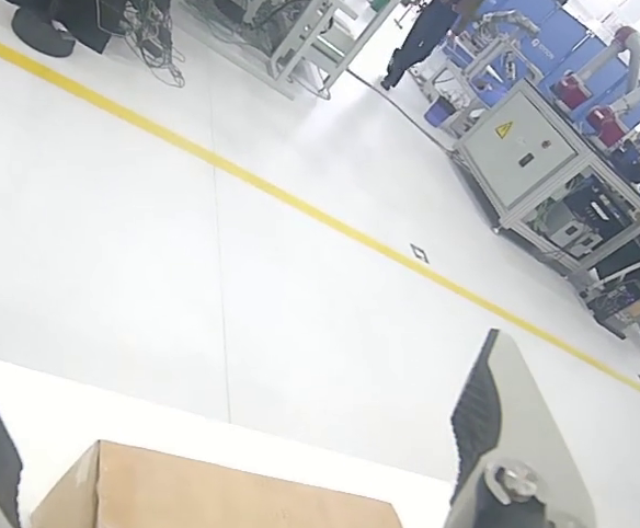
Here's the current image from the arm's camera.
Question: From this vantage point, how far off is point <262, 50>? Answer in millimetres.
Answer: Approximately 3768 millimetres

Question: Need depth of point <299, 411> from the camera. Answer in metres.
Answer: Approximately 1.695 metres

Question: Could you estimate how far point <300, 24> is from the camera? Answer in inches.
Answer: Approximately 143.2 inches

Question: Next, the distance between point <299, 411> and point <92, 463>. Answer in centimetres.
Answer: Approximately 140.3 centimetres

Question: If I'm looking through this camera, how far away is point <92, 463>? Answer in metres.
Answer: Approximately 0.337 metres

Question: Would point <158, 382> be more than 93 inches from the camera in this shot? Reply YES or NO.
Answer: NO

